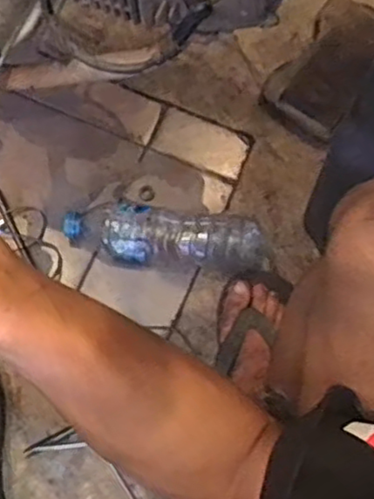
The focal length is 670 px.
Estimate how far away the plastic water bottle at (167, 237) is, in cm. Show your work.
Opposite edges: (62, 224), (270, 252)
Physical size ≈ 25.3 cm
Size in the image = √((270 - 62)² + (252 - 224)²) = 210 px
Distance = focal length · physical size / size in the image = 670 · 25.3 / 210 = 80.7 cm
